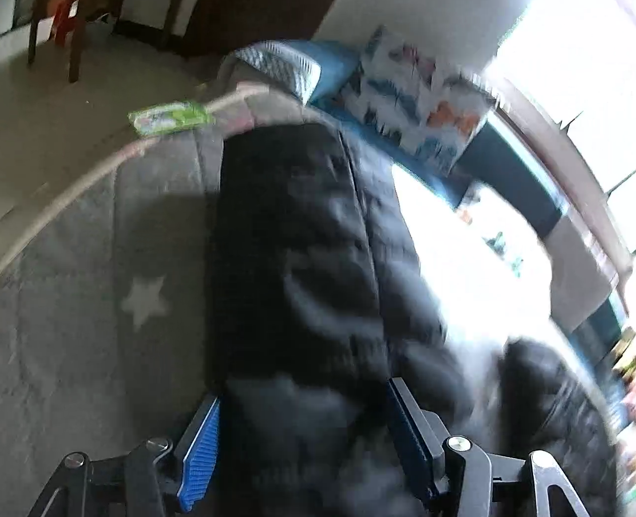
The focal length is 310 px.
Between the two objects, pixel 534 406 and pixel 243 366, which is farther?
pixel 534 406

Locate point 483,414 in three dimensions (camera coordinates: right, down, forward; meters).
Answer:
(0.131, 0.116, 0.188)

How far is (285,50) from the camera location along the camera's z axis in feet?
2.317

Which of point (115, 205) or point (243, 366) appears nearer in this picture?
point (243, 366)

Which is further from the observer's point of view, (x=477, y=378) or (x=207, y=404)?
(x=477, y=378)

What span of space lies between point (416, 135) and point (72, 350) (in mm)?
1246

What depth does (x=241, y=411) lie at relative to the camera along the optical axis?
9.3cm

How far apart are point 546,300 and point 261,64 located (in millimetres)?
1250

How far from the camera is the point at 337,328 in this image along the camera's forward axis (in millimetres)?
112

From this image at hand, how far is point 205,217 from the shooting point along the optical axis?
171 mm

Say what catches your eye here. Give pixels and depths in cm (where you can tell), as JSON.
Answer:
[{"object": "jacket", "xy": [298, 256], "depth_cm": 12.6}, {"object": "wooden chair", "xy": [75, 49]}, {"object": "green packet", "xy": [171, 116], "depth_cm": 21.0}]

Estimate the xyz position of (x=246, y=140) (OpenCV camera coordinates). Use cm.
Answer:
(-3.9, -6.7, 15.9)

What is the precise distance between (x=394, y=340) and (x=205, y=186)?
0.479 feet

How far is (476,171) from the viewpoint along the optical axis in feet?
3.827

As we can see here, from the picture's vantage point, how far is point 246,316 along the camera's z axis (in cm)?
12.0

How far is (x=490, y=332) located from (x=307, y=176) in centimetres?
22.1

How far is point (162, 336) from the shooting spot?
0.404 feet

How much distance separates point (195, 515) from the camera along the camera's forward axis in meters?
0.084
